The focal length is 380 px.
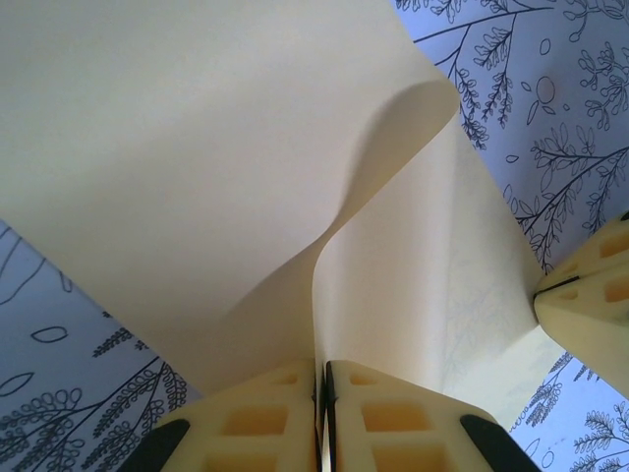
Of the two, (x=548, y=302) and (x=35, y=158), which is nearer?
(x=35, y=158)

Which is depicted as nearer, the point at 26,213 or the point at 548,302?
the point at 26,213

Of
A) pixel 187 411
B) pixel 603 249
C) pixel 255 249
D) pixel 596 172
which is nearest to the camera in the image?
pixel 187 411

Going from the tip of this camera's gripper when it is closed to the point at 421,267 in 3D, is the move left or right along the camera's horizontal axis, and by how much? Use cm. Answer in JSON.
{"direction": "right", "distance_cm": 2.7}

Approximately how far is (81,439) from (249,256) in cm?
4.9

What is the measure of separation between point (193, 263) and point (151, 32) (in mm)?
48

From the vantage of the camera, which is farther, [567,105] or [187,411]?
[567,105]

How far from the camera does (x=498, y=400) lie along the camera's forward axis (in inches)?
4.89

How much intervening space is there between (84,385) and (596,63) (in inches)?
7.21

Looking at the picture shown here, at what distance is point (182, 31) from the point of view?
7.9 centimetres

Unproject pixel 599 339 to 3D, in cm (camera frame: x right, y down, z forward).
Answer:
(7.6, 2.8, 10.2)

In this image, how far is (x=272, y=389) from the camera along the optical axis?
0.074 meters

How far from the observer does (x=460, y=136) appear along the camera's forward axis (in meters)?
0.111

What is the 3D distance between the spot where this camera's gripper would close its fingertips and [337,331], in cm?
1.1

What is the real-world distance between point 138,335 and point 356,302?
52 mm

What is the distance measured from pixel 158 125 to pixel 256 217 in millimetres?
28

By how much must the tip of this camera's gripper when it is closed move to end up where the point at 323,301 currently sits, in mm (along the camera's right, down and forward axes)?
(0, -18, 2)

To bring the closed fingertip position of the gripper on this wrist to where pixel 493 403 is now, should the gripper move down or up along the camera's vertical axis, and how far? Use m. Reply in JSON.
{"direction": "down", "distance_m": 0.020}

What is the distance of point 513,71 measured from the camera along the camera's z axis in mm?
119

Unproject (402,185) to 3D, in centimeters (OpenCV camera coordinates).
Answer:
(2.3, -1.4, 10.2)

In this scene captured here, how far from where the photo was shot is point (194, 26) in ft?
0.262

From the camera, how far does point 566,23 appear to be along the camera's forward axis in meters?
0.129

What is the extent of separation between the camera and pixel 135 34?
7.5cm

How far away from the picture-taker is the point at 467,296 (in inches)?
4.57

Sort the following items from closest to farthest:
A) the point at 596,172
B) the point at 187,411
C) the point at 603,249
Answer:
the point at 187,411 → the point at 603,249 → the point at 596,172

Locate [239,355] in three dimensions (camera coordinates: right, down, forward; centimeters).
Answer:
(-1.8, 2.7, 8.8)

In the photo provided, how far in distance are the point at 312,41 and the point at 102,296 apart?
73mm
